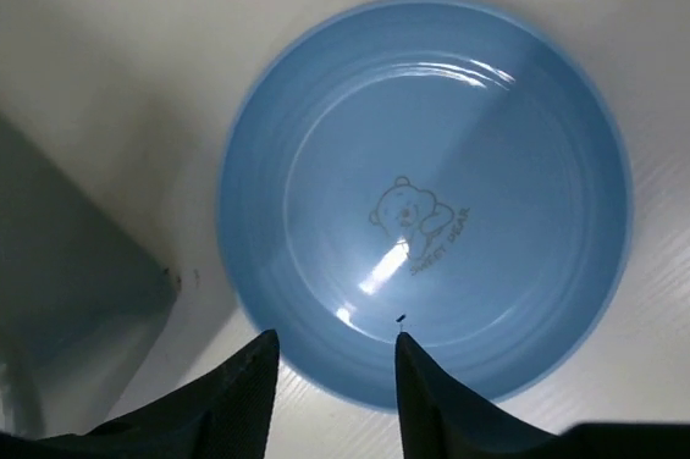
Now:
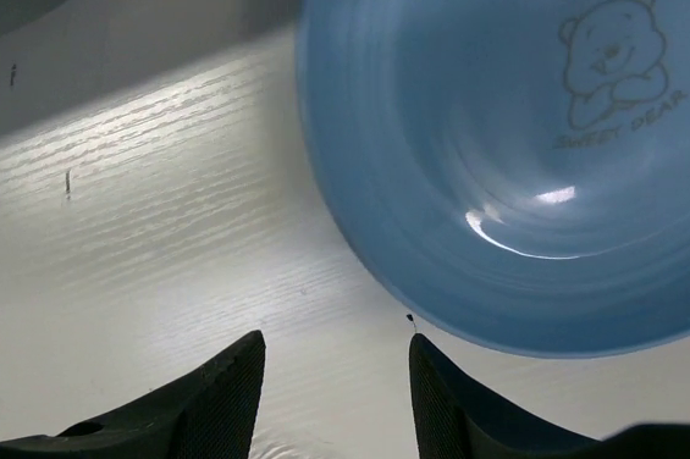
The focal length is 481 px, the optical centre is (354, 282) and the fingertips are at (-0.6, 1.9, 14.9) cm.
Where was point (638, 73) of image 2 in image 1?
[429, 214]
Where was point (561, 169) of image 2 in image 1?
[422, 285]
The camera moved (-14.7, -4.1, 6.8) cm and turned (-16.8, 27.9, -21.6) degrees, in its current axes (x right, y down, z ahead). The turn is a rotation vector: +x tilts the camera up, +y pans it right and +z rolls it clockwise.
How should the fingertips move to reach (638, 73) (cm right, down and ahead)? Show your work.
In image 1: (429, 214)
Lens distortion: small
With the camera's turn undone = (429, 214) rotated by (16.8, -27.9, 21.6) degrees = (241, 45)
Parallax in x = 241 − 638 = -397 px
Pixels from centre = 241 − 354 = -113 px
Depth = (focal length × move right − pixels from centre × move ahead) / parallax = (481 × (-14.7) − (-113) × 6.8) / (-397) = (-7070.7 − (-768.4)) / (-397) = -6302.3 / (-397) = 15.9 cm
Right of the camera = (x − centre x) × depth / focal length = (638 − 354) × 15.9 / 481 = 9.4 cm
Down from the camera = (y − centre y) × depth / focal length = (73 − 282) × 15.9 / 481 = -6.9 cm
Offset = (right, down, depth) − fingertips = (9.4, -6.9, 15.9) − (-0.6, 1.9, 14.9) = (10.0, -8.8, 1.0) cm
Between the fingers? no
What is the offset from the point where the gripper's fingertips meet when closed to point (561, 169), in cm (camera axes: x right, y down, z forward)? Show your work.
In image 1: (422, 285)
Lens distortion: small
With the camera's turn undone = (422, 285) rotated by (16.8, -27.9, 21.6) degrees = (205, 117)
Parallax in x = 205 − 561 = -356 px
Pixels from centre = 205 − 354 = -149 px
Depth = (focal length × move right − pixels from centre × move ahead) / parallax = (481 × (-14.7) − (-149) × 6.8) / (-356) = (-7070.7 − (-1013.2)) / (-356) = -6057.5 / (-356) = 17.0 cm
Right of the camera = (x − centre x) × depth / focal length = (561 − 354) × 17.0 / 481 = 7.3 cm
Down from the camera = (y − centre y) × depth / focal length = (169 − 282) × 17.0 / 481 = -4.0 cm
Offset = (right, down, depth) − fingertips = (7.3, -4.0, 17.0) − (-0.6, 1.9, 14.9) = (7.9, -5.9, 2.1) cm
Between the fingers? no
